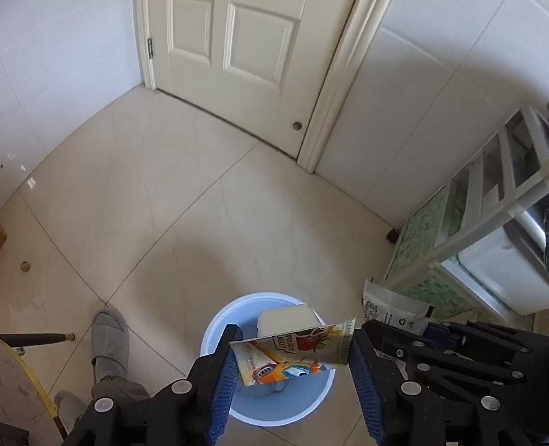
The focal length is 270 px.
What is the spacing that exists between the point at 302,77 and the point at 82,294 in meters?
1.009

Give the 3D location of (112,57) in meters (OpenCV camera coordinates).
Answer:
(-0.732, -0.765, 0.952)

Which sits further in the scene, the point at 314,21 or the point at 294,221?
the point at 294,221

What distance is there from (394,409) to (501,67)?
2.550ft

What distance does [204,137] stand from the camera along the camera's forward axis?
3.675 feet

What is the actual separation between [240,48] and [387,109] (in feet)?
1.843

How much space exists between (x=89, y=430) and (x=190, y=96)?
138.7cm

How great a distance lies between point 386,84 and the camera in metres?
0.707

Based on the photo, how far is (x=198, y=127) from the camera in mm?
1141

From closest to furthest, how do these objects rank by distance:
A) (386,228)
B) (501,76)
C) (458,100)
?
(501,76) → (458,100) → (386,228)

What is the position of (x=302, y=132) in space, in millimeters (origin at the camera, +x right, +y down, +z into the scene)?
(99, -345, 1037)

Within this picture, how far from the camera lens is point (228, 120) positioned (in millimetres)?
1208

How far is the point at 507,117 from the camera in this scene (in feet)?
1.702

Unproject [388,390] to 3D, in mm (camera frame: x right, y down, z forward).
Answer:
(33, 48, 66)

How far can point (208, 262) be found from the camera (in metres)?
0.878

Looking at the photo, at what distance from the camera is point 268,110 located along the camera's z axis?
105.8cm

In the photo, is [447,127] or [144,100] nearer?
[447,127]

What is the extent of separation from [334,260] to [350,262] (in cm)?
6.0

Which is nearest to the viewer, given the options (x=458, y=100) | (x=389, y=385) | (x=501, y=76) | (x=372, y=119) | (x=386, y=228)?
(x=389, y=385)

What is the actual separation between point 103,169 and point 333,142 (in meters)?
0.903

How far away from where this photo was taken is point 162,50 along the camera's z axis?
1.050m

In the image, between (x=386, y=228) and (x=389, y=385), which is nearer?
(x=389, y=385)

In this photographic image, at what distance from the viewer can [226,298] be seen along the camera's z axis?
2.740ft
